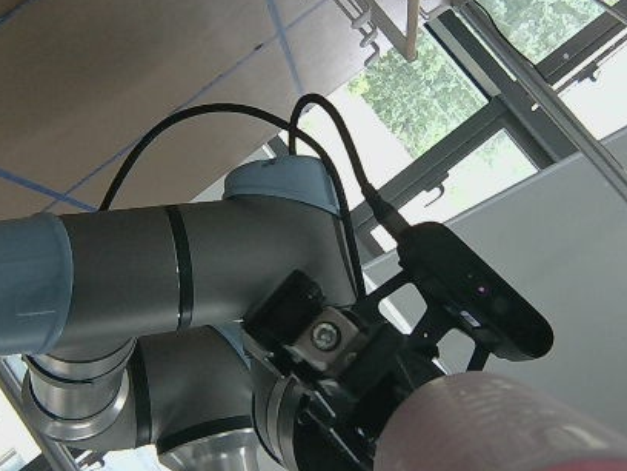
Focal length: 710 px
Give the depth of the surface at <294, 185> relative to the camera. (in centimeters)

48.2

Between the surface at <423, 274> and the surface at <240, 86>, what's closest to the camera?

surface at <423, 274>

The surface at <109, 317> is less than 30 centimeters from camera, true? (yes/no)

no

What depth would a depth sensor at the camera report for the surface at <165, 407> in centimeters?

72.8

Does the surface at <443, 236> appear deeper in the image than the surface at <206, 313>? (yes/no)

no

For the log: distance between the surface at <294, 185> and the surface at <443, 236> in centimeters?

14.1

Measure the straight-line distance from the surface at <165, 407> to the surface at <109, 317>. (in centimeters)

33.3

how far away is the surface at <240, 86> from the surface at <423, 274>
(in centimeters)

79.7

